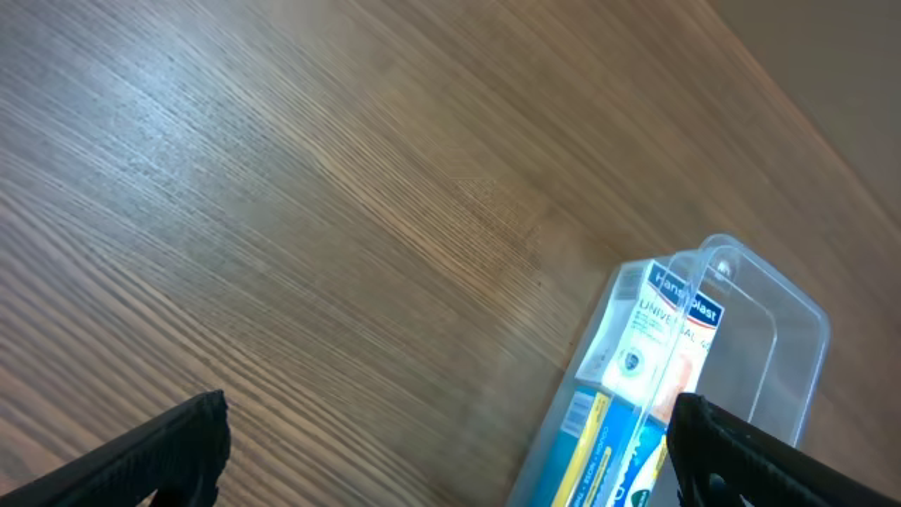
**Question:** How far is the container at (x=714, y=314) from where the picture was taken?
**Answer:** 35.8 cm

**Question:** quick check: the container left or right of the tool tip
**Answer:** right

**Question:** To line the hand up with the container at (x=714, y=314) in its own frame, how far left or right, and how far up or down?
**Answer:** right: 20.7 cm, down: 12.8 cm

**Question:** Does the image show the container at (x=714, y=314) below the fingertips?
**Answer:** no

